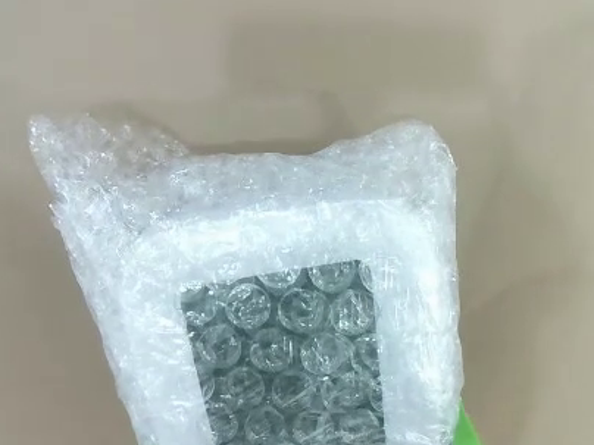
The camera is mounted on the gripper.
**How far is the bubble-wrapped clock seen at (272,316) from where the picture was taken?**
About 103 mm.

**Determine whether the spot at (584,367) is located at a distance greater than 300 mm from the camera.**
No.

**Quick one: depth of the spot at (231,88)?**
About 151 mm.

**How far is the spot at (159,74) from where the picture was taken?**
About 148 mm.

